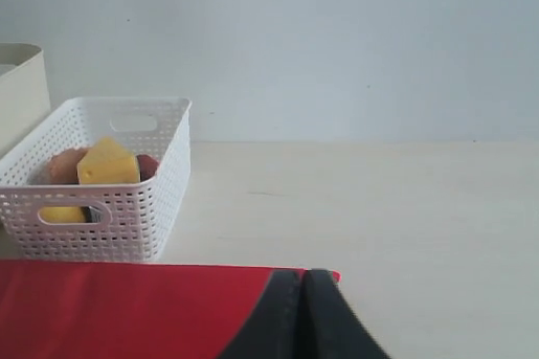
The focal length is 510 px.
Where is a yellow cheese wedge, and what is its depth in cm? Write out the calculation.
Position in the image: (107, 163)
Edge pixels: (81, 160), (136, 160)
Size in the image = 136 - 81 = 55 px
Physical size ≈ 4.9 cm
Depth = focal length · physical size / size in the image = 510 · 4.9 / 55 = 45.4 cm
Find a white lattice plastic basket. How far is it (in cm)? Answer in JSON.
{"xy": [137, 212], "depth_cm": 44.3}
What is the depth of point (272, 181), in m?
0.62
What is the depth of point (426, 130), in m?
0.71
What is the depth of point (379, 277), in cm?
46.0
